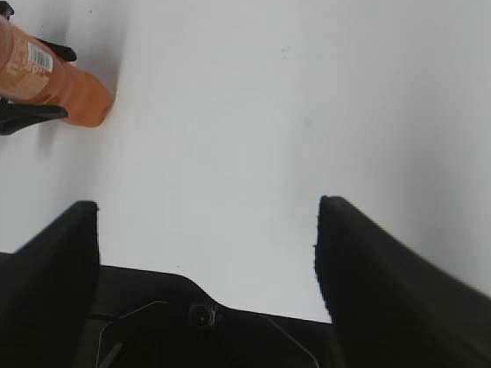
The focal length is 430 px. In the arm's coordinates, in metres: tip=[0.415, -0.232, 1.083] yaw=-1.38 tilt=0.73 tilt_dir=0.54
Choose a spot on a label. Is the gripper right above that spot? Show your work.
Label: pixel (24, 75)
Going straight down, the gripper lands at: (297, 245)
Offset right in the picture ≈ -0.207 m
Offset up in the picture ≈ 0.140 m
Picture right, in the arm's axes = (cos(yaw), sin(yaw)) = (cos(-1.38), sin(-1.38)) = (0.190, -0.982)
Picture up, in the arm's axes = (-sin(yaw), cos(yaw)) = (0.982, 0.190)
Move = offset right × picture right + offset up × picture up = -0.207 × (0.190, -0.982) + 0.140 × (0.982, 0.190) = (0.098, 0.230) m
Goal = tip + move = (0.415, -0.232) + (0.098, 0.230) = (0.513, -0.002) m
Length of the move = √(0.098² + 0.230²) = 0.250 m
Lined up (within 0.02 m)? 0.250 ≥ 0.02, so no
